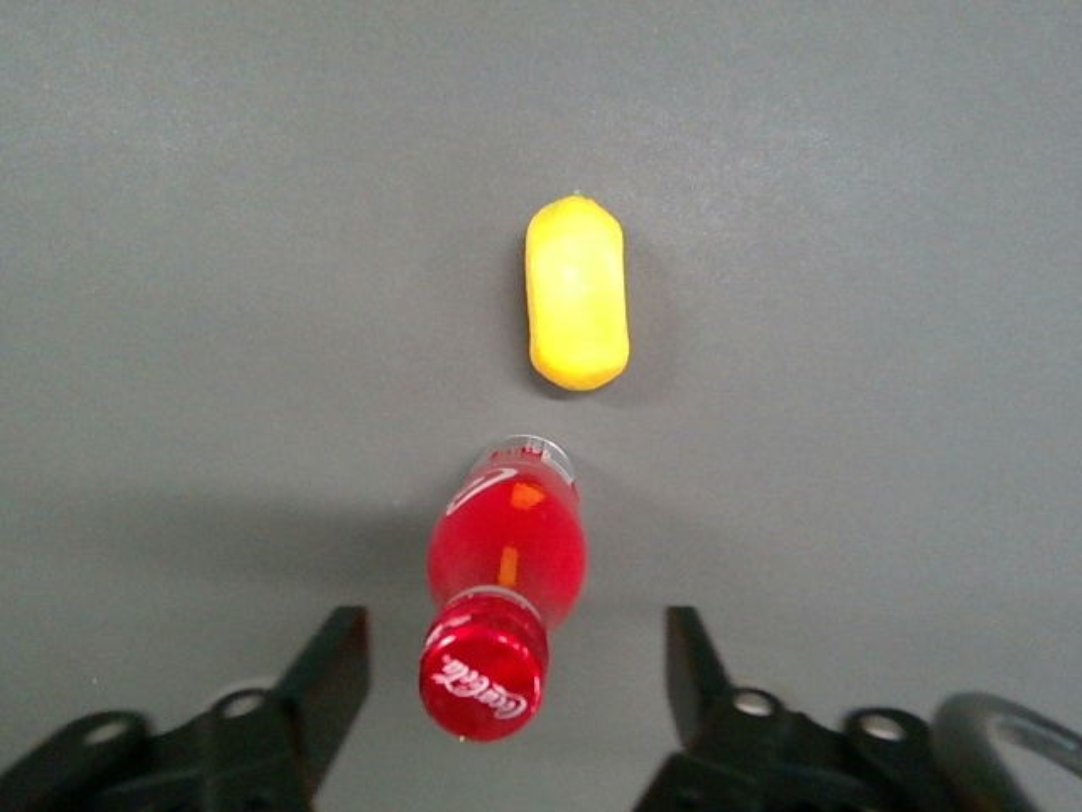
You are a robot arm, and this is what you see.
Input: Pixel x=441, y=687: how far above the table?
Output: about 0.190 m
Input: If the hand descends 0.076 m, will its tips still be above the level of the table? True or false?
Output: true
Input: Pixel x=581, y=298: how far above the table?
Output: about 0.043 m
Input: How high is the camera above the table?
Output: about 0.316 m
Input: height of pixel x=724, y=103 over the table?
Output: about 0.000 m
